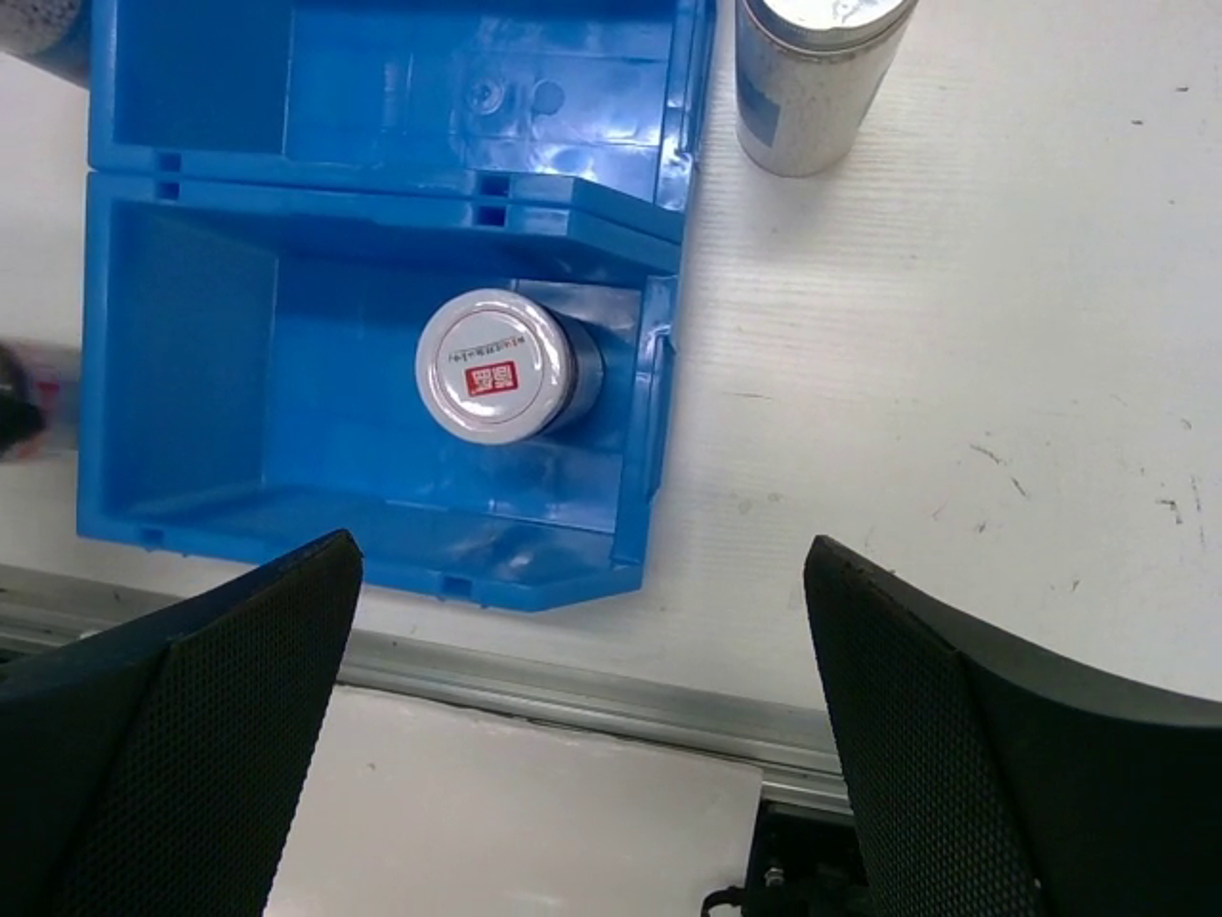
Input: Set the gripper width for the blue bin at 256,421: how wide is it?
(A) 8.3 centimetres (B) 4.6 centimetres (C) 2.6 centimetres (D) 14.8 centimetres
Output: (D)
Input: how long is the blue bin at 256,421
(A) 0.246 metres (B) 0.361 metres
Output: (A)
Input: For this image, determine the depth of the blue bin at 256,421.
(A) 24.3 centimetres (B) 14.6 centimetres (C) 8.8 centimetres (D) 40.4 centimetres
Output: (D)
